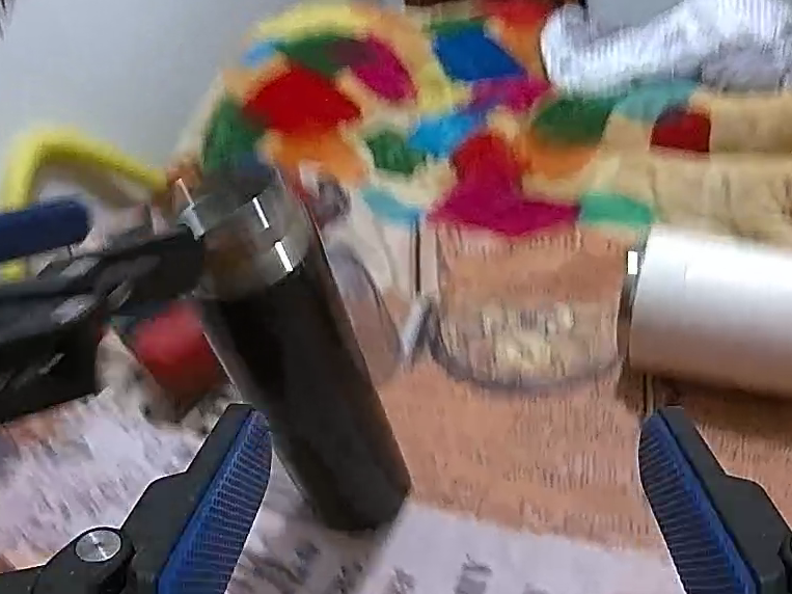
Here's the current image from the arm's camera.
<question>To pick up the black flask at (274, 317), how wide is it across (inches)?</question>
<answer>approx. 2.3 inches</answer>
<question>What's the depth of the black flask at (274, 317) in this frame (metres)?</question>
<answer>approx. 0.245 metres</answer>
